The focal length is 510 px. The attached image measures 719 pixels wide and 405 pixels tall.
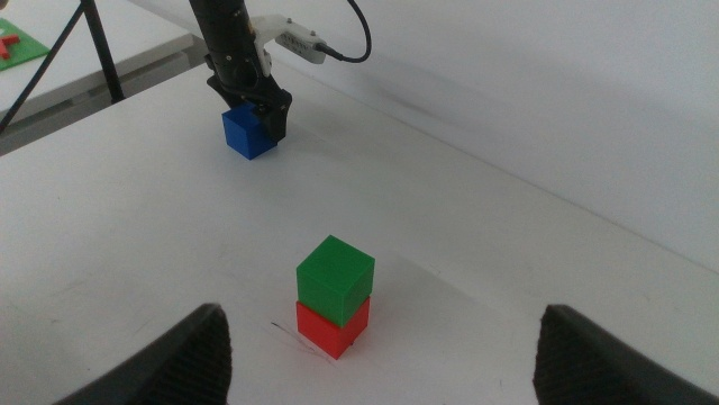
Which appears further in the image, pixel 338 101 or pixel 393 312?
pixel 338 101

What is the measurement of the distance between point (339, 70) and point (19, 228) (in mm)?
478

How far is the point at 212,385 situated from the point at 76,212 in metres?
0.588

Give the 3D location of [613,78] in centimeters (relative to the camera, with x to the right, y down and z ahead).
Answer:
(27.1, -13.1, 54.5)

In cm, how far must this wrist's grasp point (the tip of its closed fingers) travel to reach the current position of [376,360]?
39.3

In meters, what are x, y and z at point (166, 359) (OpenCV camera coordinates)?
(-0.033, 0.027, 0.087)

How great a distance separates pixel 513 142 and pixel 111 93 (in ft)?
2.015

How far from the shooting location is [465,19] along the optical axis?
617 millimetres

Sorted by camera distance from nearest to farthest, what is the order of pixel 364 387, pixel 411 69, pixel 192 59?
1. pixel 364 387
2. pixel 411 69
3. pixel 192 59

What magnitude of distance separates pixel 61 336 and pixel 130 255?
0.349 ft

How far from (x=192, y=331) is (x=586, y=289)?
553mm

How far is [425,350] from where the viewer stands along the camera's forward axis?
1.645 feet

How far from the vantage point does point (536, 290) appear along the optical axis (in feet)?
1.833

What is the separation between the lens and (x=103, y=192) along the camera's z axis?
0.629 m

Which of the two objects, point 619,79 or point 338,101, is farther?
point 338,101

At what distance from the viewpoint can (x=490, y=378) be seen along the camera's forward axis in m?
0.487

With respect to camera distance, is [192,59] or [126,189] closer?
[126,189]

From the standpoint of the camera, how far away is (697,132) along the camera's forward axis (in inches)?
20.63

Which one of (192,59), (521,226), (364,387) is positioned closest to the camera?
(364,387)

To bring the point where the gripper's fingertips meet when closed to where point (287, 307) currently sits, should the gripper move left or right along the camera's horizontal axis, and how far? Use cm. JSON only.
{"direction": "left", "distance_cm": 8.1}

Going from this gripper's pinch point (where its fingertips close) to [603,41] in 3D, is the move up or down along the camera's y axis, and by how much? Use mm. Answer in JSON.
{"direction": "up", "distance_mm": 198}

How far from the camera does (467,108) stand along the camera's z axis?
680 millimetres

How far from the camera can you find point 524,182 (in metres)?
0.680

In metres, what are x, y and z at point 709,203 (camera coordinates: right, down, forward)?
(0.382, 0.002, 0.557)

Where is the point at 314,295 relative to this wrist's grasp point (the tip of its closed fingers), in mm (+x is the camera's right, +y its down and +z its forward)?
(-47, 51, 330)

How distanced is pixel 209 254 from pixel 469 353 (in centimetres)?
29.7

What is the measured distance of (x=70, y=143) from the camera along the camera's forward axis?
691mm
